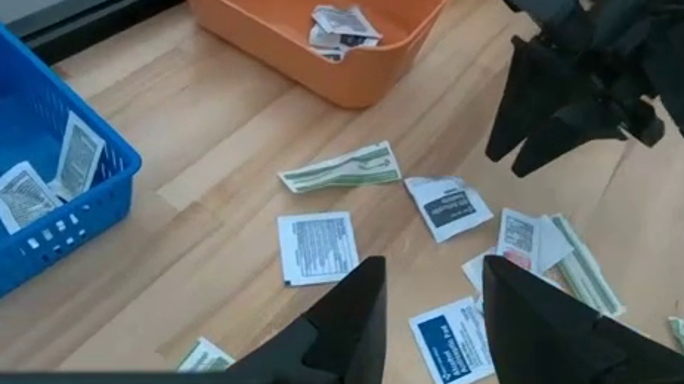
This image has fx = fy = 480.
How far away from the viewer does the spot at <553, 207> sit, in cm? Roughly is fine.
~37 centimetres
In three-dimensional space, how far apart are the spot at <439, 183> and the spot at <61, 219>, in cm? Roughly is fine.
~24 centimetres
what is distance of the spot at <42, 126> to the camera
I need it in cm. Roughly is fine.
~33 centimetres
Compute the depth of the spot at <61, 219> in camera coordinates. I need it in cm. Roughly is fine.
~26 centimetres
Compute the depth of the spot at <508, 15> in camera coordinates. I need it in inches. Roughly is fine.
~20 inches
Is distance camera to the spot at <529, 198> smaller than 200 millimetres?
No
